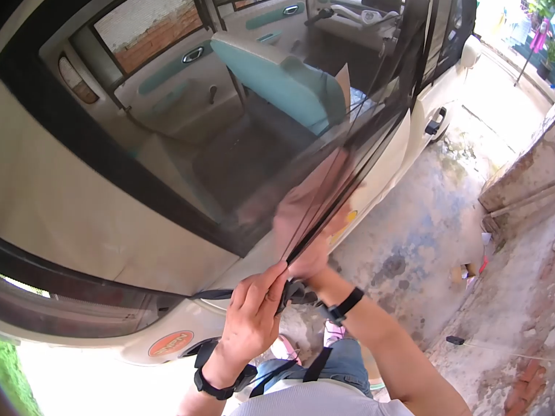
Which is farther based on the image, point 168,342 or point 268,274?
point 168,342

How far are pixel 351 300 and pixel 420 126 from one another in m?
0.534

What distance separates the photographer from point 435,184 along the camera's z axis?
127.5 cm

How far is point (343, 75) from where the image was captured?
74.6 centimetres

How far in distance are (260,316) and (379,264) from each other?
1.141 m

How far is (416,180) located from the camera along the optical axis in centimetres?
132.6

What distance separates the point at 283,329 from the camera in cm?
117.5

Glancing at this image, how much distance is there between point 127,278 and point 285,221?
0.296 metres

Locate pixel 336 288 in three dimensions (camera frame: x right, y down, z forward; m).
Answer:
(0.106, 0.147, 0.382)

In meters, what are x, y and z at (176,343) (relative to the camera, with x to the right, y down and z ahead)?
(-0.230, 0.300, 0.399)

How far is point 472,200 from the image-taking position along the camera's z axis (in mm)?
1142

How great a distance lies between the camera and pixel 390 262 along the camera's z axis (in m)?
1.177

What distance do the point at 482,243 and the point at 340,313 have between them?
141.9 cm

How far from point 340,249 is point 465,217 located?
3.003 ft

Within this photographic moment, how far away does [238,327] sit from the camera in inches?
10.20

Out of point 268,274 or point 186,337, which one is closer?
point 268,274

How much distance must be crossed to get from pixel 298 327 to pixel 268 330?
1052mm

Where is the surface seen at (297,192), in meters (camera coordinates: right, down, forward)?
(0.034, -0.025, 0.373)

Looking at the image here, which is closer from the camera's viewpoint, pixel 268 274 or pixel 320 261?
pixel 268 274

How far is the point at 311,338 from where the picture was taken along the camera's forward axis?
1.112 m

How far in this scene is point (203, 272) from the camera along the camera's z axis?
14.24 inches
